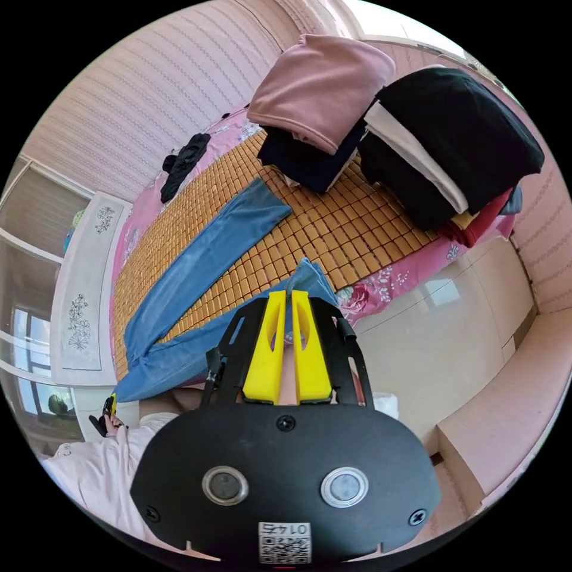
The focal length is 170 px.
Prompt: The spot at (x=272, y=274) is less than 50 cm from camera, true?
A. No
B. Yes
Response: B.

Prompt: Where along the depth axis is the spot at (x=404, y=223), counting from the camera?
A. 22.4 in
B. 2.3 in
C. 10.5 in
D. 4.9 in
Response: C.

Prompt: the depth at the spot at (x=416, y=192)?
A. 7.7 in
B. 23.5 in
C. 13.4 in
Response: A.

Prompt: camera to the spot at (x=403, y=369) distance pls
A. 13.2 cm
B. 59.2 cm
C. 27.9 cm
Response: B.

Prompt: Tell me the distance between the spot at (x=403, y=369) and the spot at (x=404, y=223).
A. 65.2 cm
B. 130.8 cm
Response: A.

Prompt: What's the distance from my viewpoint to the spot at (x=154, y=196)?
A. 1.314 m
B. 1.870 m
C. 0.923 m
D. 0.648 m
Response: C.

